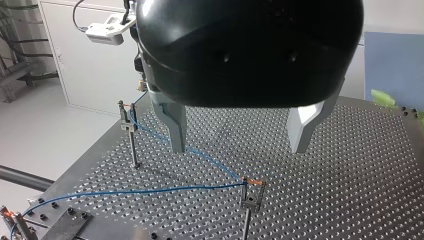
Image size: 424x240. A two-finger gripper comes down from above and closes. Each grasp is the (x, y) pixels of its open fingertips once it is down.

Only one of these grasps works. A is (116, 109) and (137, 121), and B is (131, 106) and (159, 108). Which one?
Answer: A

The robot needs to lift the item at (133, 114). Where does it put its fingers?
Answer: [[113, 114], [142, 116]]

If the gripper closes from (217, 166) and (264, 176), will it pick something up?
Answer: No

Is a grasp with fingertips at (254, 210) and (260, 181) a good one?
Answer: Yes

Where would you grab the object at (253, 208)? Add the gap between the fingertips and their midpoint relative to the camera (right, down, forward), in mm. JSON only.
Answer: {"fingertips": [[232, 202], [271, 188]], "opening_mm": 71, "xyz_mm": [58, 104, 464]}

